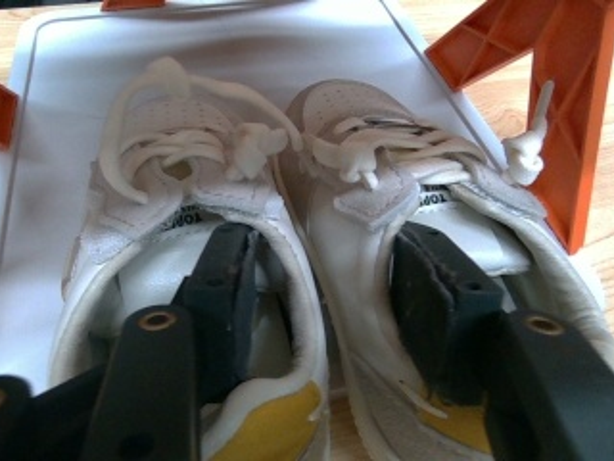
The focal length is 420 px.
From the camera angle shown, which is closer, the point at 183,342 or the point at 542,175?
the point at 183,342

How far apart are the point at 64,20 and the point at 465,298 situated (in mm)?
286

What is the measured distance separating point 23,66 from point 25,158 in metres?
0.071

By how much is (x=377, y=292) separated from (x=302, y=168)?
6.6 cm

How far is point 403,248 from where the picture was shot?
0.095m

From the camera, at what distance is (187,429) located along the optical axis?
0.048m

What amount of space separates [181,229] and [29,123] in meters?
0.149

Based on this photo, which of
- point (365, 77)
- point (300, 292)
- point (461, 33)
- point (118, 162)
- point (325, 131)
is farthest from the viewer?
point (365, 77)

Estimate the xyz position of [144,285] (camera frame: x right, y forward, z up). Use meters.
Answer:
(-0.041, 0.102, -0.014)

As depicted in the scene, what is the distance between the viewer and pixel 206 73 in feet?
0.770

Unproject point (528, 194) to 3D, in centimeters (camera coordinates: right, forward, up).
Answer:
(6.4, 12.4, 1.0)

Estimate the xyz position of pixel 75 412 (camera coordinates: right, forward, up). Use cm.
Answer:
(-3.4, 6.0, -2.7)

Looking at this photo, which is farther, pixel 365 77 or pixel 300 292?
pixel 365 77

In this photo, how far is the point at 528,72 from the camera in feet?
0.898

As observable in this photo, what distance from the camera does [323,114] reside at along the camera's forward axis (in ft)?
0.546

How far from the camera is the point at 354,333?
99 mm

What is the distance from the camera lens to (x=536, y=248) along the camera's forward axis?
0.370 feet

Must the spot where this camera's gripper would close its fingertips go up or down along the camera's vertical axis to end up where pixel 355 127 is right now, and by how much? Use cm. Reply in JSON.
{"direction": "up", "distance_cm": 4.4}

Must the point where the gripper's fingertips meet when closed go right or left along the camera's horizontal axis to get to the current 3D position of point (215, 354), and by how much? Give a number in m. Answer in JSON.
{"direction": "left", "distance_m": 0.019}

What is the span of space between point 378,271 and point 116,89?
191 millimetres

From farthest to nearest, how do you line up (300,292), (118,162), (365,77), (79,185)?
1. (365,77)
2. (79,185)
3. (118,162)
4. (300,292)

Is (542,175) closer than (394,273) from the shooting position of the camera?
No

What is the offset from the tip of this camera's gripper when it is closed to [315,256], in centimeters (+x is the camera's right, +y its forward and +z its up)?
(-0.1, 0.5, 0.0)

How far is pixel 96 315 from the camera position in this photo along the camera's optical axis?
0.091 metres

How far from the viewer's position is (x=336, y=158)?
12.3 centimetres

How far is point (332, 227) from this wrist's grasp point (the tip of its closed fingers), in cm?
0.9

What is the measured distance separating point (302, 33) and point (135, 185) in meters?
0.194
